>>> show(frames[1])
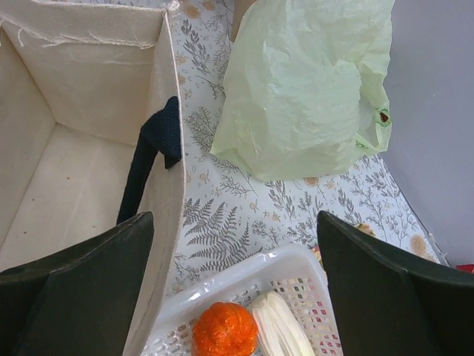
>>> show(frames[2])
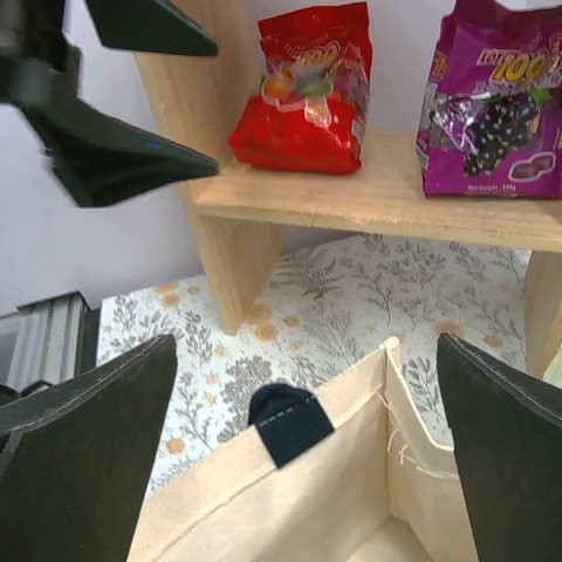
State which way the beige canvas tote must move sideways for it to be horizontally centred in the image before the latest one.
Right
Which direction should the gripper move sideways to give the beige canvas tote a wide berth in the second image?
Left
